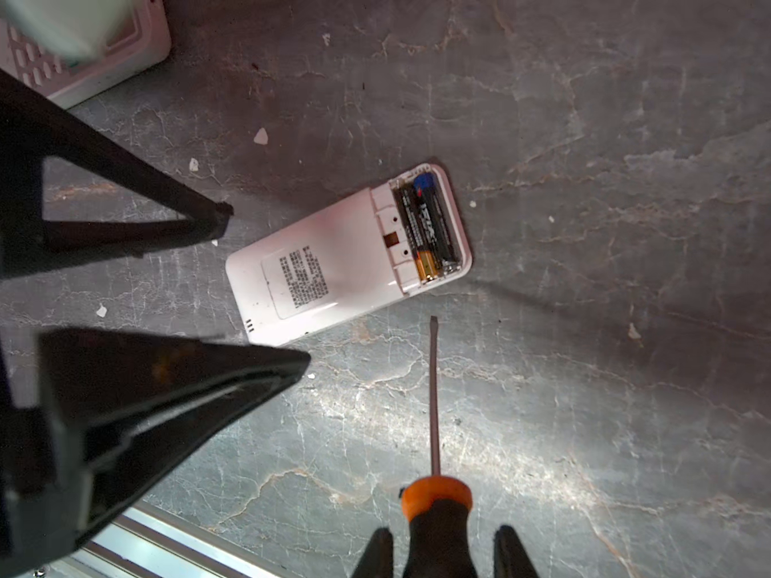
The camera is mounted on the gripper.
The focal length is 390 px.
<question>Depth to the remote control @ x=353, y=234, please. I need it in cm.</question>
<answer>19.0 centimeters</answer>
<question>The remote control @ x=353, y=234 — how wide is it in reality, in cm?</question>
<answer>5.4 centimeters</answer>
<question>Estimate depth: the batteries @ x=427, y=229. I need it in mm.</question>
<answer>188 millimeters</answer>
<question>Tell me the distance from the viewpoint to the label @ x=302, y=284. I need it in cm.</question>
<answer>20.0 centimeters</answer>
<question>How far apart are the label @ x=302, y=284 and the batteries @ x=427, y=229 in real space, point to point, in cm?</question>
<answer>7.0 centimeters</answer>
